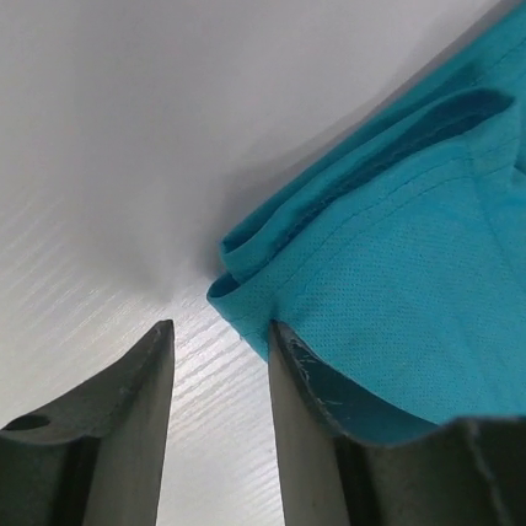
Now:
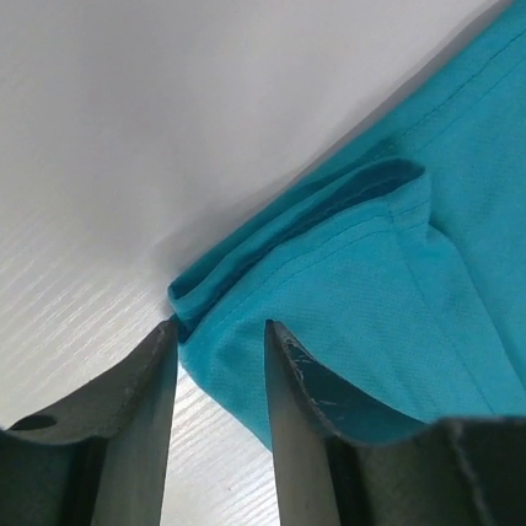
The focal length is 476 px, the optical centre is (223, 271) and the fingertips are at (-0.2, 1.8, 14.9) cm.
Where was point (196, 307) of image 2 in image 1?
[247, 265]
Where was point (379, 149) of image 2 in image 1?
[461, 79]
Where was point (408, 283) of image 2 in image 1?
[486, 237]
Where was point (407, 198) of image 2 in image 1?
[490, 136]
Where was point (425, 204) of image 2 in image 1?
[512, 143]
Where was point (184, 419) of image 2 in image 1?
[225, 376]
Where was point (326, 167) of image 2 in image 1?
[396, 102]
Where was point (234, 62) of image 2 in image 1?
out of view
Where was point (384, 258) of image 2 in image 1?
[458, 209]
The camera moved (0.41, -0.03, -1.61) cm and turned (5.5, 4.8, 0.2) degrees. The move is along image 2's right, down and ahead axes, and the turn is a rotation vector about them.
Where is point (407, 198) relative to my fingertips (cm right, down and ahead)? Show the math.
Same point in image 1: (490, 136)
Lens distortion: too large to triangulate
Estimated depth ≈ 16.1 cm
Right of the camera = (x - centre x) · depth / focal length = (407 - 223) · 16.1 / 476 = 6.2 cm
Down from the camera = (y - centre y) · depth / focal length = (198 - 271) · 16.1 / 476 = -2.5 cm
From the fingertips = (right, down, depth) - fingertips = (6.2, -2.5, 16.1) - (-0.2, 1.8, 14.9) = (6.4, -4.3, 1.2) cm
Would the fingertips close on that exact spot? no
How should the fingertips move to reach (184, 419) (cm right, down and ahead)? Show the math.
Same point in image 1: (225, 376)
Lens distortion: too large to triangulate
Estimated depth ≈ 18.4 cm
Right of the camera = (x - centre x) · depth / focal length = (184 - 223) · 18.4 / 476 = -1.5 cm
Down from the camera = (y - centre y) · depth / focal length = (419 - 271) · 18.4 / 476 = 5.7 cm
From the fingertips = (right, down, depth) - fingertips = (-1.5, 5.7, 18.4) - (-0.2, 1.8, 14.9) = (-1.3, 3.9, 3.5) cm
Would the fingertips close on that exact spot? no
